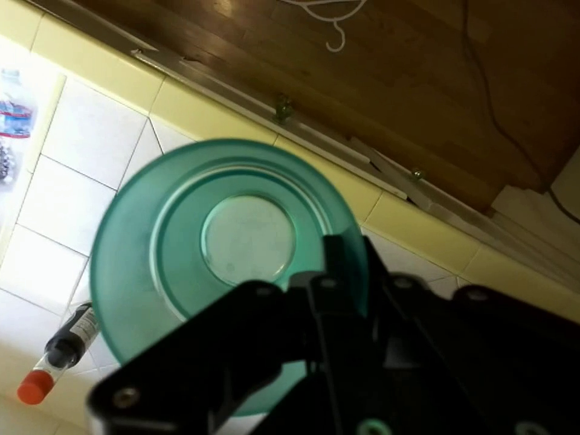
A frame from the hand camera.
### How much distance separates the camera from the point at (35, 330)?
0.64 meters.

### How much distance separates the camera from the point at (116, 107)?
0.54 meters.

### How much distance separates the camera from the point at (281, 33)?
1.35 meters.

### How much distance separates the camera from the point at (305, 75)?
1.40 meters.

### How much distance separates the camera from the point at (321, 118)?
1.44 meters.

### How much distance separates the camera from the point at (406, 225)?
0.59 meters.

